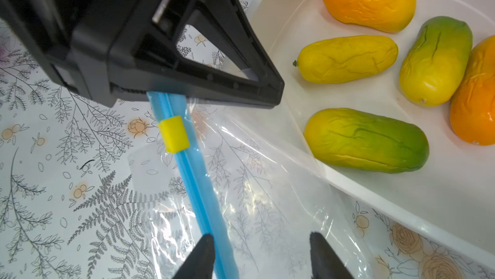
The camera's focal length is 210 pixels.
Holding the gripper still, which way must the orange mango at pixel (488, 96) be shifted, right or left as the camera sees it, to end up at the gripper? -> left
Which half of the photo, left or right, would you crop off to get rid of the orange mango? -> right
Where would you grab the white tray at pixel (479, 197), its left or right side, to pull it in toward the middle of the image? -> left
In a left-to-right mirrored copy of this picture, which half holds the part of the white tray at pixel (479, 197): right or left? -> left
